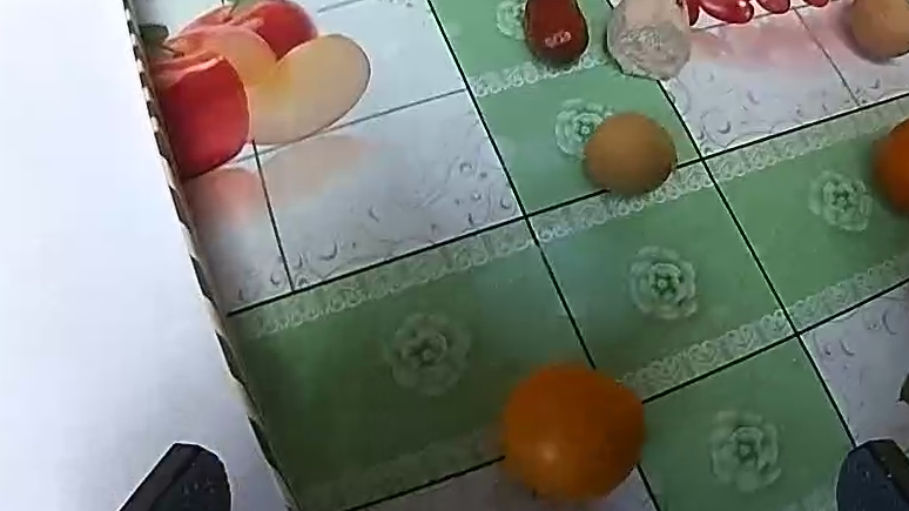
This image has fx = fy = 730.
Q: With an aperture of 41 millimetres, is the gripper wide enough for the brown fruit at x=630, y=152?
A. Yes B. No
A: A.
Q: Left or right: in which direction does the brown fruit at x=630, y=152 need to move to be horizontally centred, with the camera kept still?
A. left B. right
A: A.
